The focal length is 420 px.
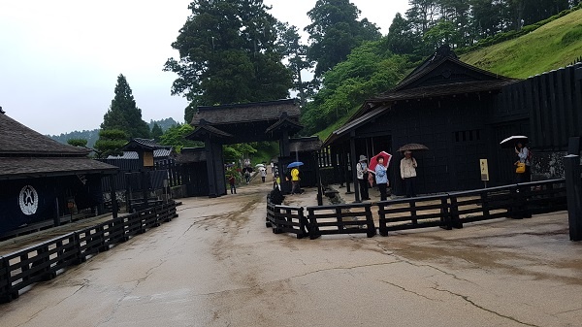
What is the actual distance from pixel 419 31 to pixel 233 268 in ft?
225

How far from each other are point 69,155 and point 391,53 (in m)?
48.9

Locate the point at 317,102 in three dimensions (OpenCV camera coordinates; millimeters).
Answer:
(3863, -8849, 60875)

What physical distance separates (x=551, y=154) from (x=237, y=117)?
2324 cm

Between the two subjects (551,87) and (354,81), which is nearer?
(551,87)

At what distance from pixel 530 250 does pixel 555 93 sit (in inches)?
266

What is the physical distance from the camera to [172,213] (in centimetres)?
2012

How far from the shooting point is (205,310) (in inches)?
243

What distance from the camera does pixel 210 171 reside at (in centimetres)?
3014

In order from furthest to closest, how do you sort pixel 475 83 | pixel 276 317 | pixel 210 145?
pixel 210 145 > pixel 475 83 > pixel 276 317

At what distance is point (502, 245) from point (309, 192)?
733 inches

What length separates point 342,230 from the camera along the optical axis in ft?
35.8

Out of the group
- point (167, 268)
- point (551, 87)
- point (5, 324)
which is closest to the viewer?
point (5, 324)

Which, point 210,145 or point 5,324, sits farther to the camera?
point 210,145

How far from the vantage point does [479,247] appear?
27.1ft

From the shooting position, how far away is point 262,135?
107ft

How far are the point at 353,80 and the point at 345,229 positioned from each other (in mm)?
46001

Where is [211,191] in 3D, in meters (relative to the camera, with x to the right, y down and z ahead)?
(-5.66, 2.01, 30.09)

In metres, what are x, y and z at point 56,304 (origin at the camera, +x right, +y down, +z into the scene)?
(-4.19, 2.51, 7.51)

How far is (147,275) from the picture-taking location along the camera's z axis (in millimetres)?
9008

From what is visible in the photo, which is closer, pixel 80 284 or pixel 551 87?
pixel 80 284

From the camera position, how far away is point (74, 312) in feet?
22.4

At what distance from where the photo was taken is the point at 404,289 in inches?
244
